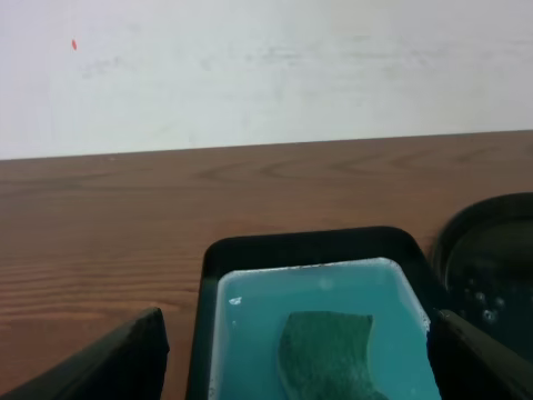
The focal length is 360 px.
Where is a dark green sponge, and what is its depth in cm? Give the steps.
Location: (323, 365)
Opposite edges: (278, 355), (366, 355)
Size in the image = 366 - 278 = 88 px
Real size ≈ 5.9 cm
Distance from the camera = focal length · real size / size in the image = 360 · 5.9 / 88 = 24.1 cm
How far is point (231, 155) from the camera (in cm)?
57.3
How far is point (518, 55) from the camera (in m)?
0.601
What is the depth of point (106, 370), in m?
0.067
